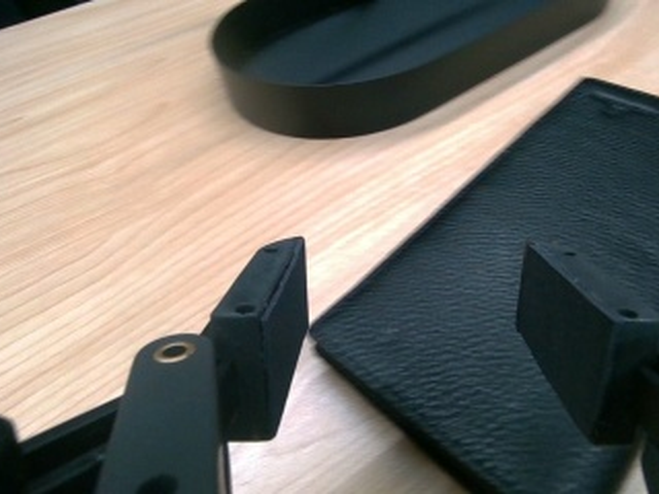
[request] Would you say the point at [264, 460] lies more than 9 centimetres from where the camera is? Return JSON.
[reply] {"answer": true}
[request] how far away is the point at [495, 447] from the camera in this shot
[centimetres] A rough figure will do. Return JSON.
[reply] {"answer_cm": 11}
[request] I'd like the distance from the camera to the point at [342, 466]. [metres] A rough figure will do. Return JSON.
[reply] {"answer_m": 0.13}
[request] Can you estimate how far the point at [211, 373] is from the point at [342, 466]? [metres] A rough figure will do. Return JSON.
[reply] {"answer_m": 0.08}
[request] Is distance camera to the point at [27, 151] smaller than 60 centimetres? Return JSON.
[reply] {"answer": true}
